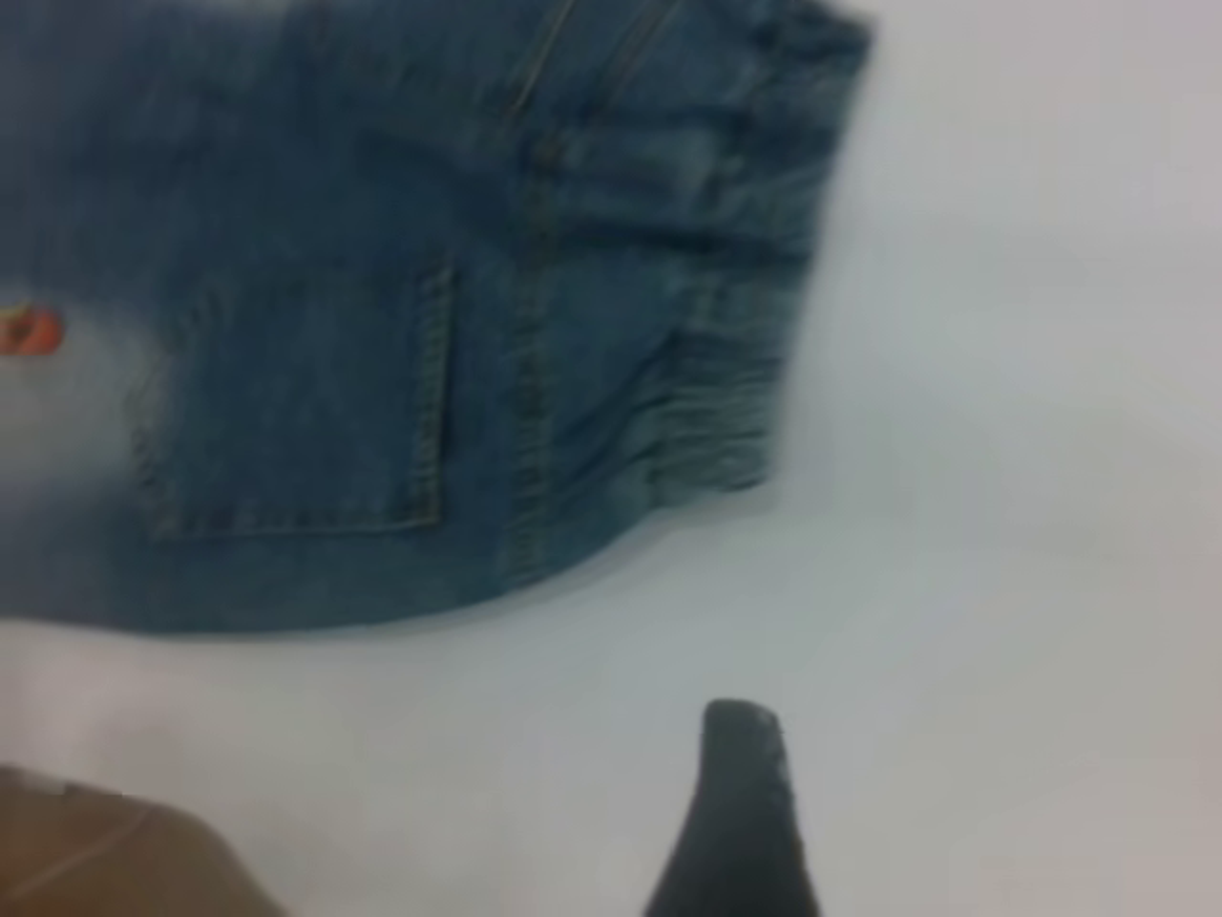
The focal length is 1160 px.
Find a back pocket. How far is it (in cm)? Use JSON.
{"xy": [291, 402], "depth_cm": 45.8}
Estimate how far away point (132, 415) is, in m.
0.47
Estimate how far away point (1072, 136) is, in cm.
44.2
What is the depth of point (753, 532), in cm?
40.5
